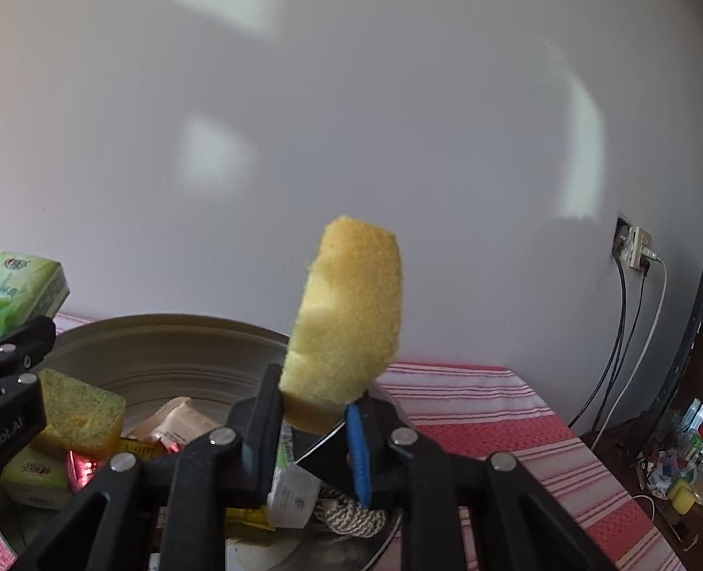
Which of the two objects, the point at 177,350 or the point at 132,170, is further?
the point at 132,170

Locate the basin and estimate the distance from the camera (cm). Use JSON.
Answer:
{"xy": [160, 349], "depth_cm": 24.9}

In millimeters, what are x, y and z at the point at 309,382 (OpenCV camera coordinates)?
(-12, 29, 94)

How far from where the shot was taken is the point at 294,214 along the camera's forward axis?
365 millimetres

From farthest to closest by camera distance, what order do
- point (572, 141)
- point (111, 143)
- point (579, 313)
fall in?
point (579, 313), point (572, 141), point (111, 143)

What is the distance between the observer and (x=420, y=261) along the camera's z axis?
41.0 centimetres

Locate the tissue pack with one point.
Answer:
[7,301]

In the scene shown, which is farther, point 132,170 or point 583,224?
point 583,224

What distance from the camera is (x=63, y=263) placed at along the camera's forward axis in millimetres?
318

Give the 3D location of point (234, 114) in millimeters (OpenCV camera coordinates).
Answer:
(-126, -195, 318)

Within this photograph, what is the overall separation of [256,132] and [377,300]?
12.46 inches

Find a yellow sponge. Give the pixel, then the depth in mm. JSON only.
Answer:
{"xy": [348, 317], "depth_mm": 88}

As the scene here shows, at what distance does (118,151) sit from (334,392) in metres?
0.393

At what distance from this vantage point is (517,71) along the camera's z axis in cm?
35.2

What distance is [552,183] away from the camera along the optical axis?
16.22 inches

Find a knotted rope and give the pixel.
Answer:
(348, 515)

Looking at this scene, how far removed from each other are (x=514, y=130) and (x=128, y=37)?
0.525 m

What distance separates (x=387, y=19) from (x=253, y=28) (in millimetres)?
164

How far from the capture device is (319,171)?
1.168ft

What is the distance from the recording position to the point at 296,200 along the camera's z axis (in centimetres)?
36.1

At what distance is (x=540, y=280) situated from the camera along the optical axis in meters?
0.457
